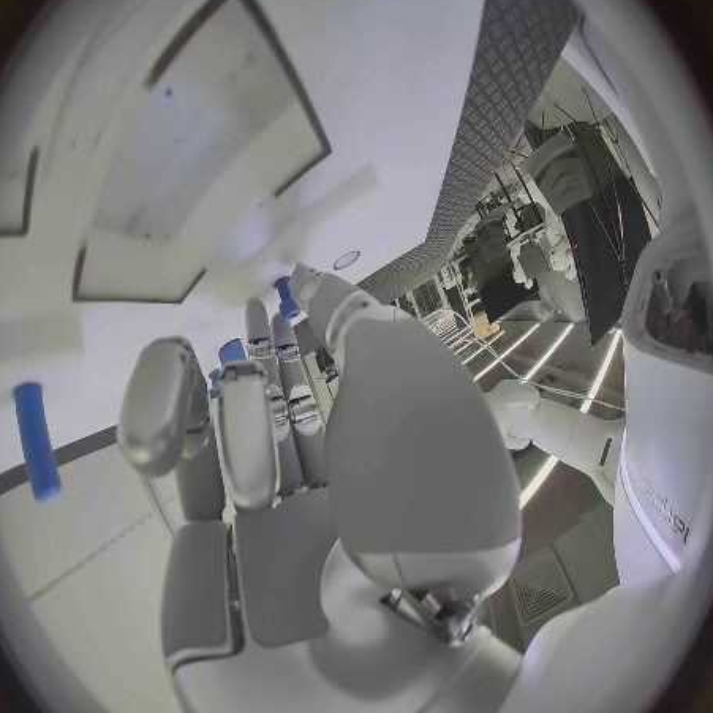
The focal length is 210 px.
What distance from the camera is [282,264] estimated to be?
0.112 meters

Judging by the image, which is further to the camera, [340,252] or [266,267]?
[340,252]

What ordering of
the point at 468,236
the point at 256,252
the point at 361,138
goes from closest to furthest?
1. the point at 361,138
2. the point at 256,252
3. the point at 468,236

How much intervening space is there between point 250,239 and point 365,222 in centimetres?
7.4

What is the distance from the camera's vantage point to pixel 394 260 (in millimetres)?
242

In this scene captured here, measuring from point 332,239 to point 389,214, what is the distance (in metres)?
0.043

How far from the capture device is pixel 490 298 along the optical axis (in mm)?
2449

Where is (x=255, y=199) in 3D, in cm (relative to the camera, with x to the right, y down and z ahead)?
(-2.7, -3.5, 4.8)

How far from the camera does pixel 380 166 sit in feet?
0.275

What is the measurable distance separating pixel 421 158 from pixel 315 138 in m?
0.078

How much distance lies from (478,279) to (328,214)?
9.402 feet

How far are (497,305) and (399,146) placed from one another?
120.93 inches

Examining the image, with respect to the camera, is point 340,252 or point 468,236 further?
point 468,236

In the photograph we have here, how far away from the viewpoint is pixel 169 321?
8.6 cm

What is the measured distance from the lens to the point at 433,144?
0.272 feet

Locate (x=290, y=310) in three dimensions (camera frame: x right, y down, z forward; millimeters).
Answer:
(-40, -22, 124)

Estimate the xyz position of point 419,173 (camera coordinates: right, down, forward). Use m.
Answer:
(0.037, -0.084, 0.102)

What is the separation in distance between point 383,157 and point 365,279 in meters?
0.171

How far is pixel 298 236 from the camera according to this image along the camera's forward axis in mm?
97

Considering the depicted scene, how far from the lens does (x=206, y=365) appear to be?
0.577ft

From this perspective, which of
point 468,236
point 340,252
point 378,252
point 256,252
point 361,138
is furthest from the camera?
point 468,236

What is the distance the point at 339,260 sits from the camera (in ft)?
0.496
